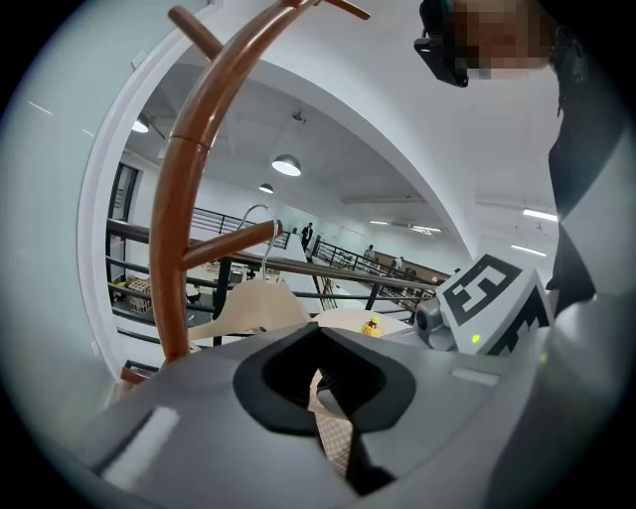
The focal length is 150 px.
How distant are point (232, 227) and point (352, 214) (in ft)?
20.012

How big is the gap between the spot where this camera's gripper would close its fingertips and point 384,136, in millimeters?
1492

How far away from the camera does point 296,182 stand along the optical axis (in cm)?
623.4

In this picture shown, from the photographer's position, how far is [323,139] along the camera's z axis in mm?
3147

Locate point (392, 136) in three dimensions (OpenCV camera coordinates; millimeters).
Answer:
(667, -1042, 1073)

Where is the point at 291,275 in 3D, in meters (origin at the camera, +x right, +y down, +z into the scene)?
(-1.022, 0.929, 5.720)

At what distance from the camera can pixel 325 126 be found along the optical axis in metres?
2.658

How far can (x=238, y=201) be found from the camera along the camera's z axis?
6.033 m

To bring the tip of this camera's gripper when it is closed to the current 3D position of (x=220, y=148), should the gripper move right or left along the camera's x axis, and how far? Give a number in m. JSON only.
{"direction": "left", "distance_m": 3.694}

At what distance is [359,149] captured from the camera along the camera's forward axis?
312.3 cm

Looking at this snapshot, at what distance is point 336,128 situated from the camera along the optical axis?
2.656 metres

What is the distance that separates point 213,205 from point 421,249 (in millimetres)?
9479

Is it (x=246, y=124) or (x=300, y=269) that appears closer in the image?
(x=300, y=269)

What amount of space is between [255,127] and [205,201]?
3.911 meters

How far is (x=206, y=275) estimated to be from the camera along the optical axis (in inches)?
278.78

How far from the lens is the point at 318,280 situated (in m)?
6.928

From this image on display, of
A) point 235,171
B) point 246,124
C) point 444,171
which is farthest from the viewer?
point 235,171

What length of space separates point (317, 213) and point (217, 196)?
4721 millimetres

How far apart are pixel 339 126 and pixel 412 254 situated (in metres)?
6.226

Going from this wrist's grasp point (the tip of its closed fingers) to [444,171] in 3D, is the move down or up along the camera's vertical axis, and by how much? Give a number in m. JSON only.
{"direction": "up", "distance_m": 1.304}

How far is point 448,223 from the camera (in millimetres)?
2237

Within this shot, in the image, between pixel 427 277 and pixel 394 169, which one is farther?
pixel 427 277

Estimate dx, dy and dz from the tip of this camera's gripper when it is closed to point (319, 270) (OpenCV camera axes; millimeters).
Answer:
(4, 92, 1030)

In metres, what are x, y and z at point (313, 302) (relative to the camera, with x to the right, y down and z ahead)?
(-0.130, 1.486, 4.245)

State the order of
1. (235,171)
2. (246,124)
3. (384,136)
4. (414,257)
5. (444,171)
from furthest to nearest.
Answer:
1. (414,257)
2. (235,171)
3. (246,124)
4. (444,171)
5. (384,136)

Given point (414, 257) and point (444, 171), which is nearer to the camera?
point (444, 171)

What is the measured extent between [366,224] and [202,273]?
9.682 meters
